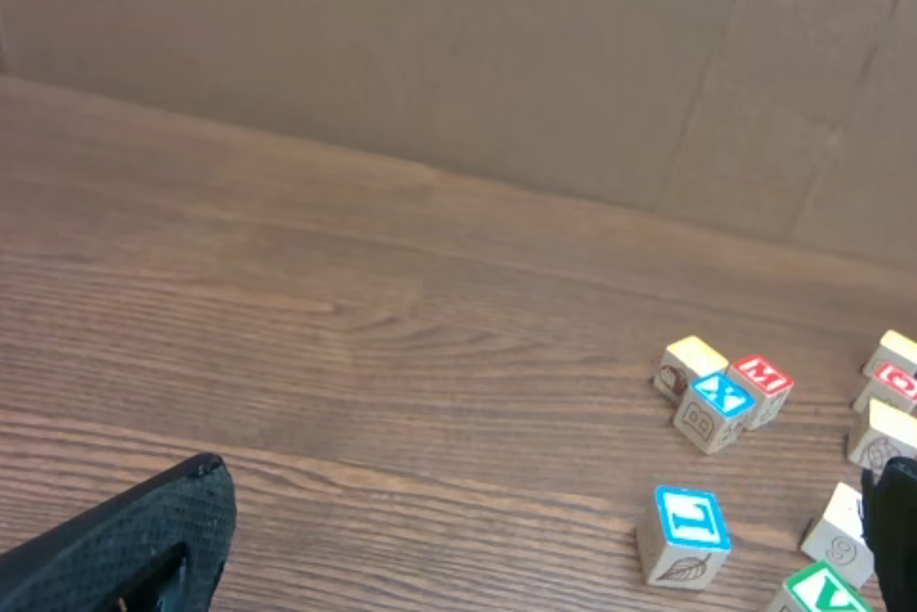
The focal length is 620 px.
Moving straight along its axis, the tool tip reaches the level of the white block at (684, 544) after 11.0 cm.
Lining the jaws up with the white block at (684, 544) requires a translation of 5.9 cm to the right and 14.4 cm down.
